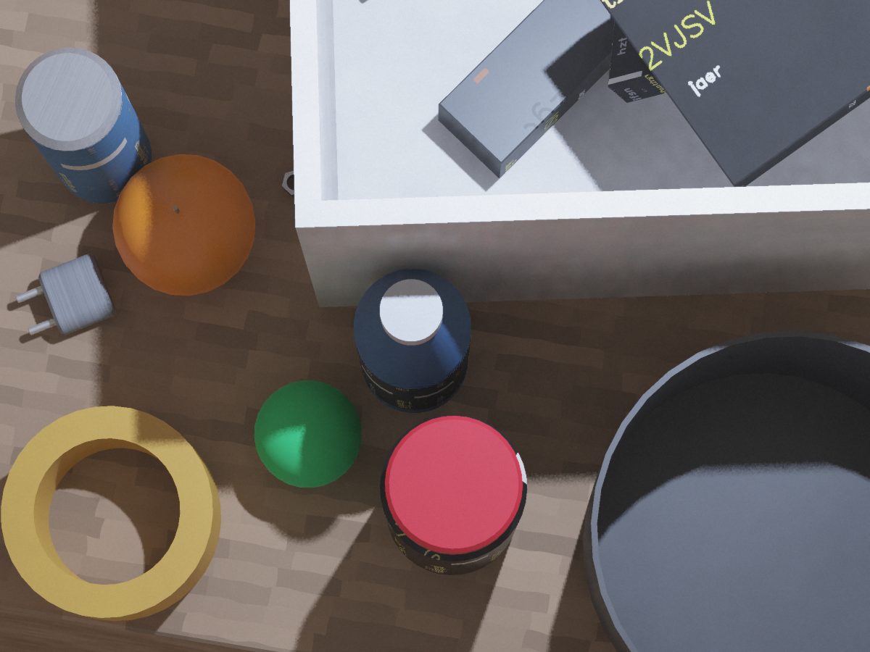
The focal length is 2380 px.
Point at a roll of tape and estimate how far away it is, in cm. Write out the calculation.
Location: (40, 486)
Edges: (32, 438), (187, 592)
Apparent size = √((187 - 32)² + (592 - 438)²) = 218 px
Actual size ≈ 11.4 cm
Distance = focal length × actual size / apparent size = 2380 × 11.4 / 218 = 124.5 cm
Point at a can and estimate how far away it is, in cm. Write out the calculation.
Location: (82, 122)
Edges: (42, 154), (125, 94)
Apparent size = √((125 - 42)² + (154 - 94)²) = 102 px
Actual size ≈ 5.3 cm
Distance = focal length × actual size / apparent size = 2380 × 5.3 / 102 = 123.7 cm
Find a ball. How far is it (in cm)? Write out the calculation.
Location: (307, 434)
Edges: (254, 433), (361, 433)
Apparent size = 361 - 254 = 107 px
Actual size ≈ 5.6 cm
Distance = focal length × actual size / apparent size = 2380 × 5.6 / 107 = 124.6 cm
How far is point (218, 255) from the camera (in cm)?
124.3
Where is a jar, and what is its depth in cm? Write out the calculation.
Location: (453, 493)
Edges: (383, 511), (525, 476)
Apparent size = √((525 - 383)² + (511 - 476)²) = 146 px
Actual size ≈ 7.2 cm
Distance = focal length × actual size / apparent size = 2380 × 7.2 / 146 = 117.4 cm
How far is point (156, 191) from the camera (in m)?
1.238
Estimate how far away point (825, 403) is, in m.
1.284
